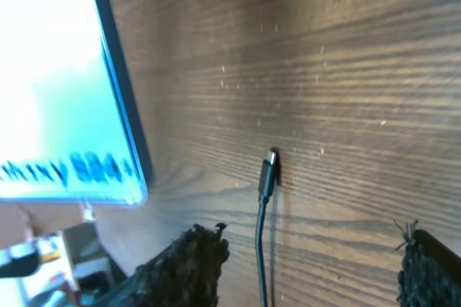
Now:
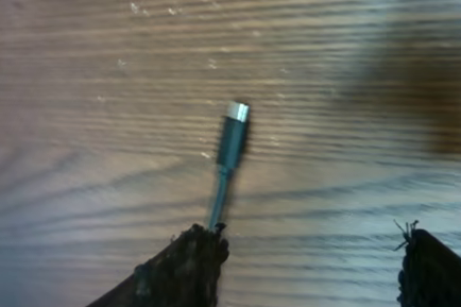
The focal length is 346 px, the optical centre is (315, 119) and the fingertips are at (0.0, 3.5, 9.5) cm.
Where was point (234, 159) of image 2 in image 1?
[268, 190]
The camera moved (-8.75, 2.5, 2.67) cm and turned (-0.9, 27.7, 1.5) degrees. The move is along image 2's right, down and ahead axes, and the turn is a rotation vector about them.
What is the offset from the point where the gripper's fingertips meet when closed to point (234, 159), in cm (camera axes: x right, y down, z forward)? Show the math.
Match in image 1: (268, 190)
Lens distortion: small
Without the rotation = (268, 190) rotated by (0.9, -27.7, -1.5) degrees = (72, 203)
Shift in x = 72 - 234 = -162 px
Pixels from centre = 72 - 315 = -243 px
Depth = (focal length × move right - pixels from centre × move ahead) / shift = (346 × (-8.75) - (-243) × 2.67) / (-162) = (-3027.5 - (-648.81)) / (-162) = -2378.69 / (-162) = 14.7 cm
Right of the camera = (x - centre x) × depth / focal length = (234 - 315) × 14.7 / 346 = -3.4 cm
Down from the camera = (y - centre y) × depth / focal length = (159 - 119) × 14.7 / 346 = 1.7 cm
From the fingertips = (right, down, depth) - fingertips = (-3.4, 1.7, 14.7) - (0.0, 3.5, 9.5) = (-3.4, -1.8, 5.2) cm
Between the fingers? no
